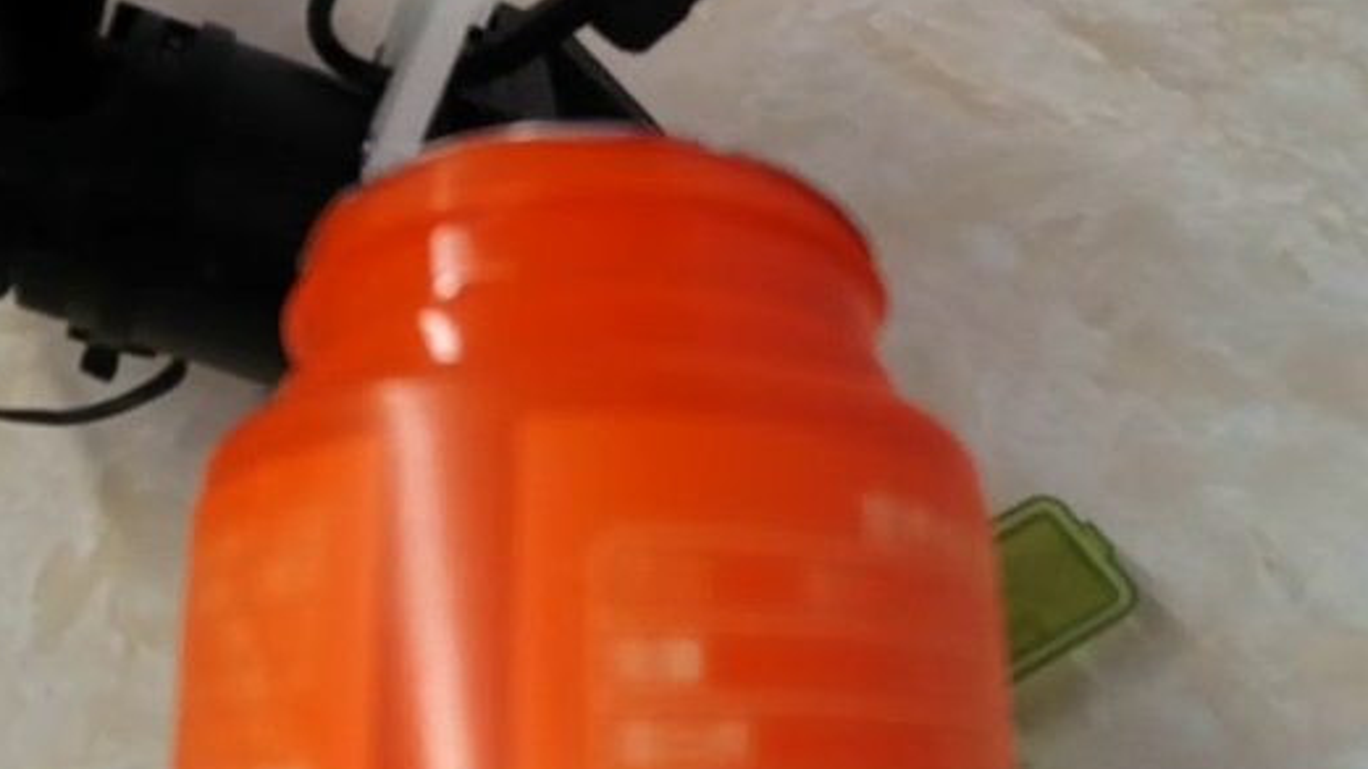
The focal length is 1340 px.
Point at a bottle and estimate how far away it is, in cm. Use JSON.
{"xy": [599, 576], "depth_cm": 6.1}
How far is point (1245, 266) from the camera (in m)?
0.300
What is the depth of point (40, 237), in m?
0.204
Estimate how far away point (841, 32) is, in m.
0.394
